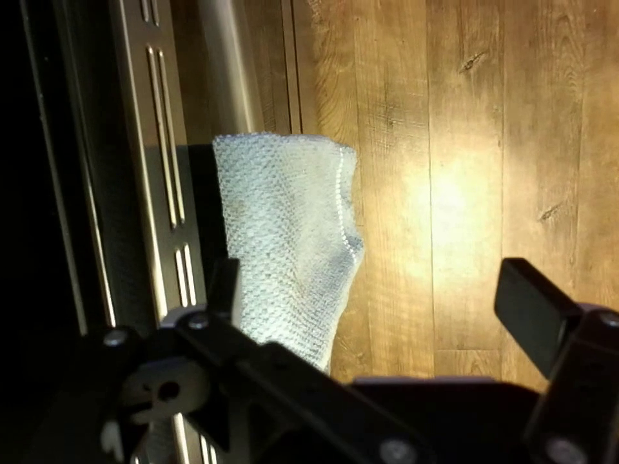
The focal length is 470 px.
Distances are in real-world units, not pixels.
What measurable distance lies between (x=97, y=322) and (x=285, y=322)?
0.107 metres

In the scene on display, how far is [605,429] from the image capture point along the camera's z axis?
77 millimetres

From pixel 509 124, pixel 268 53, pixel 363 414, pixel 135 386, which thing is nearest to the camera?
pixel 363 414

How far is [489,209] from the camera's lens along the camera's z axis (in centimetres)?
108.8

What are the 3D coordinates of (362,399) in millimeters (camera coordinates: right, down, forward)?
(9, 29, 82)

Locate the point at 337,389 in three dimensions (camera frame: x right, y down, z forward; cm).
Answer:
(0.5, 2.9, 8.7)

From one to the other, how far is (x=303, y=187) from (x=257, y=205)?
74 mm

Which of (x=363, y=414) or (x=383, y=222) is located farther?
(x=383, y=222)

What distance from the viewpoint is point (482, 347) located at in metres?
1.164

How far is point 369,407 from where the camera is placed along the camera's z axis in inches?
3.12

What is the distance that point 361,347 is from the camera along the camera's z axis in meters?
1.213

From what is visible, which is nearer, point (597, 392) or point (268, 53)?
point (597, 392)

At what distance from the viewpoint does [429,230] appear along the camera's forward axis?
1.120 m

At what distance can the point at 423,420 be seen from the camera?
0.088 meters

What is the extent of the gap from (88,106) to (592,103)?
1.071 metres

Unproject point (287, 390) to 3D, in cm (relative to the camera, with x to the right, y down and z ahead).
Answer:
(-0.4, 2.9, 8.6)

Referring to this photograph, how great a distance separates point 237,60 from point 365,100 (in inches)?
33.84

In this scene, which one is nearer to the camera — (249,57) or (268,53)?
(249,57)

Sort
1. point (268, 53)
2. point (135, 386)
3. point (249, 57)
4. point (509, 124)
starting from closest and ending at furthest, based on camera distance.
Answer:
point (135, 386), point (249, 57), point (268, 53), point (509, 124)

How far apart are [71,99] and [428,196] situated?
972 millimetres

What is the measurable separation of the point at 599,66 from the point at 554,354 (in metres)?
1.073

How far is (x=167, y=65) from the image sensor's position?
287mm

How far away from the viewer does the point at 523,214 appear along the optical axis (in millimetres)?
1081
